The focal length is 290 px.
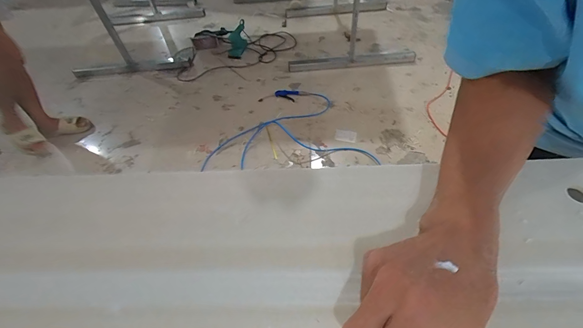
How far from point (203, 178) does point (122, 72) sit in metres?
2.217

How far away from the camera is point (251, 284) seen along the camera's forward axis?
0.263m

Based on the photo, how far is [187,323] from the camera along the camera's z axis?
246 mm

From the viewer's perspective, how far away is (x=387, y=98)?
163.4cm

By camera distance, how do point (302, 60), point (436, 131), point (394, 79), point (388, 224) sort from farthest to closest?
point (302, 60)
point (394, 79)
point (436, 131)
point (388, 224)

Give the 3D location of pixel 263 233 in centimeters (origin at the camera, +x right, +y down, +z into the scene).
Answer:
(-2.9, 7.1, 29.6)

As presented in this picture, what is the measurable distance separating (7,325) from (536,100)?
50.6 centimetres

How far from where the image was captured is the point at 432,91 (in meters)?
1.639

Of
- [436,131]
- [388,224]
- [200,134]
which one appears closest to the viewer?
[388,224]

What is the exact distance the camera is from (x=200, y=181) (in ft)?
1.108

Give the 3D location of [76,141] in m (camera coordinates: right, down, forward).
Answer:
(-1.304, -0.139, 1.752)

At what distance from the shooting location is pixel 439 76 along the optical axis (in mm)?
1696

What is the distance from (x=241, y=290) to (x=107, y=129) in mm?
1873

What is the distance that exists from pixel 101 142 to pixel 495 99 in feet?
6.506

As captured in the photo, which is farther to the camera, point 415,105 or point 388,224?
point 415,105

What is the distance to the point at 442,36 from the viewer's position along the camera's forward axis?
1.857 m

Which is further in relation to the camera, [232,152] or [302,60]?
[302,60]

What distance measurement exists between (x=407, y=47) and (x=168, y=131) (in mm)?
1620

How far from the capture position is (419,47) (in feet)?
6.336

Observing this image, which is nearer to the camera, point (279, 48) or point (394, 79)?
point (394, 79)

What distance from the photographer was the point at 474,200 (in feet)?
0.761

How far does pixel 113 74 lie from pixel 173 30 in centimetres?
58.8

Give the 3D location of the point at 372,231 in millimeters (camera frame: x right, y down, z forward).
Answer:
(80, 66, 285)
